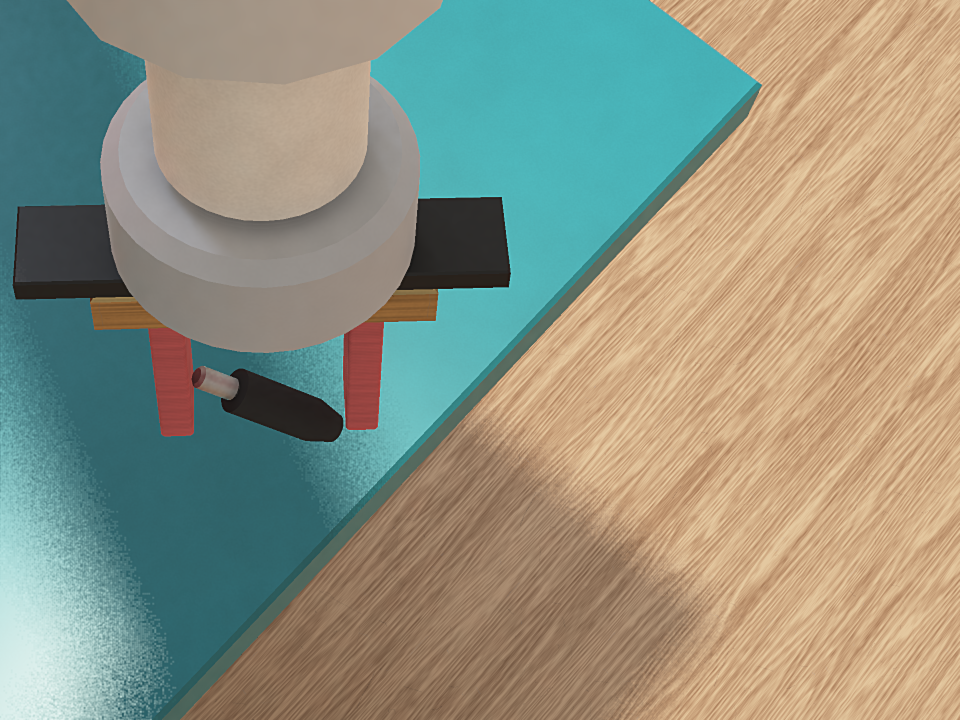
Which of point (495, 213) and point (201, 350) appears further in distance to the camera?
point (201, 350)

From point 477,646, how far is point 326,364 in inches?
26.40

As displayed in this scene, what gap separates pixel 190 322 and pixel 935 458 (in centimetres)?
111.4

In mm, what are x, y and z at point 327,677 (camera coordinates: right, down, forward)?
(-104, 217, 1280)

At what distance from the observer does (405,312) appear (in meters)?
0.405

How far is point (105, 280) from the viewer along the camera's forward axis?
0.388 meters

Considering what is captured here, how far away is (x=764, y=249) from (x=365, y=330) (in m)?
1.085

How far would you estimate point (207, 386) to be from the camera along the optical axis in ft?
1.435

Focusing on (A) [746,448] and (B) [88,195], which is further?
(A) [746,448]

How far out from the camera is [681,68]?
73.6 centimetres

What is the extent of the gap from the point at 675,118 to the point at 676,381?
694mm

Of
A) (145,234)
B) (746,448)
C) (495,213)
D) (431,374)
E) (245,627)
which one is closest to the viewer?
(145,234)

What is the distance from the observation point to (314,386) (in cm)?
66.0

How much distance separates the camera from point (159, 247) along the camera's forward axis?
0.359 metres

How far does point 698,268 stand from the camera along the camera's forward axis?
1451mm

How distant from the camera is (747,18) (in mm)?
1557

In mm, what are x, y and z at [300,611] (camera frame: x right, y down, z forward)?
(-124, 174, 1297)

